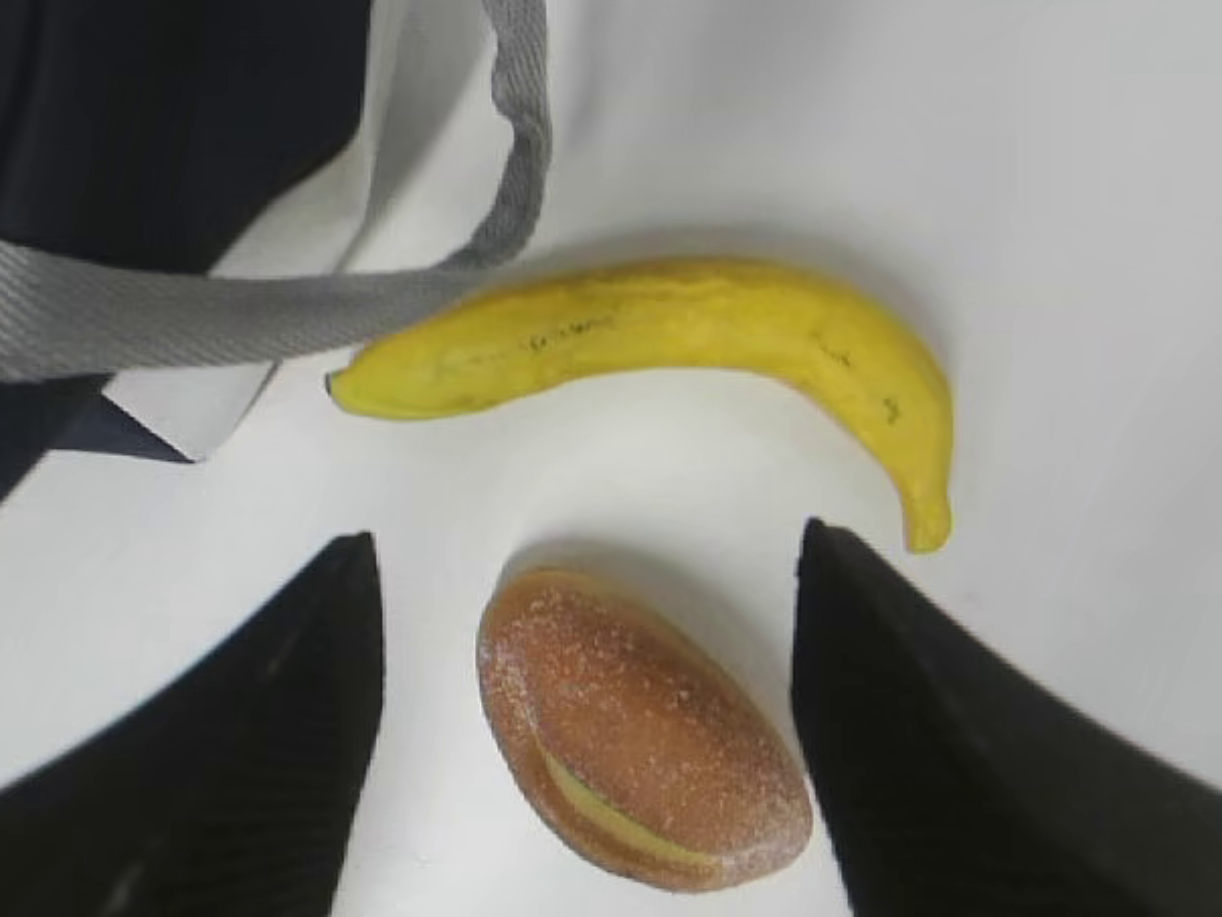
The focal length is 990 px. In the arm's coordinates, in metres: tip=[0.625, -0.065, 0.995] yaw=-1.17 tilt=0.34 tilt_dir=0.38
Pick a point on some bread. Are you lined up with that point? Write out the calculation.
Bread: at (642, 743)
Going straight down, the gripper lands at: (567, 418)
Offset right in the image: about 0.019 m
Offset up in the image: about -0.079 m
Image right, in the arm's axes = (cos(yaw), sin(yaw)) = (cos(-1.17), sin(-1.17)) = (0.390, -0.921)
Image up, in the arm's axes = (-sin(yaw), cos(yaw)) = (0.921, 0.390)
Move = offset right * image right + offset up * image up = 0.019 * (0.390, -0.921) + (-0.079) * (0.921, 0.390) = (-0.065, -0.048) m
Target = tip + move = (0.625, -0.065) + (-0.065, -0.048) = (0.560, -0.113) m
Distance to move = sqrt((-0.065)^2 + (-0.048)^2) = 0.081 m
Lined up (within 0.02 m)? 0.081 >= 0.02, so no
